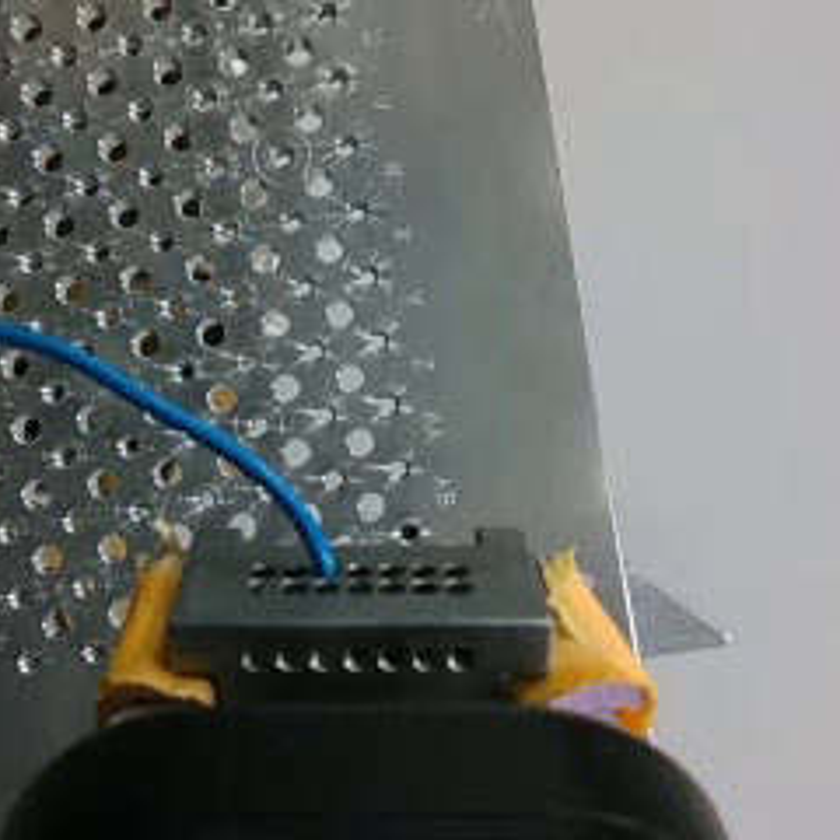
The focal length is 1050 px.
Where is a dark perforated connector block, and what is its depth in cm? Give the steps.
Location: (425, 628)
Edges: (169, 627), (547, 613)
Size in the image = √((547 - 169)² + (627 - 613)²) = 378 px
True size ≈ 3.9 cm
Distance from the camera = focal length · true size / size in the image = 1050 · 3.9 / 378 = 10.8 cm
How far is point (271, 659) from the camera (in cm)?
10.9
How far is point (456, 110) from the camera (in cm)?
32.0
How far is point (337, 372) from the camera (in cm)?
32.0
